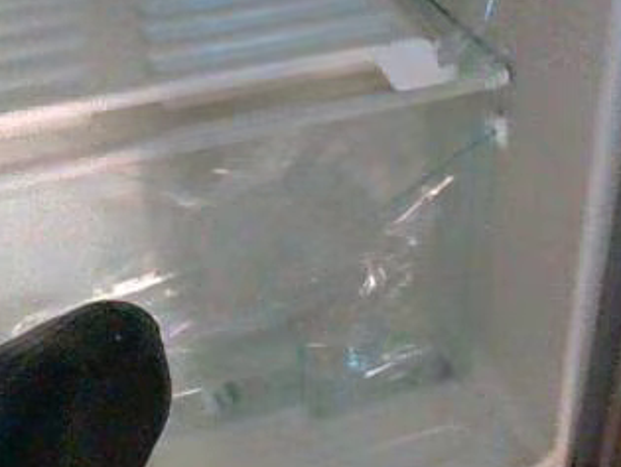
(1) How far is point [448, 44] from me, looking through this camera?
Solution: Point [448, 44] sits about 36.1 centimetres away.
(2) Determine whether point [442, 6] is located at a distance greater than 30 centimetres from the camera. Answer yes or no.
Solution: yes
(3) Tell me the distance between the camera and point [190, 298].
Solution: The camera is 43.3 centimetres from point [190, 298].
(4) Need depth of point [357, 105] from the camera.
Solution: That's 36.9 centimetres.
(5) Quick one: depth of point [383, 351]?
Solution: About 49.1 centimetres from the camera.
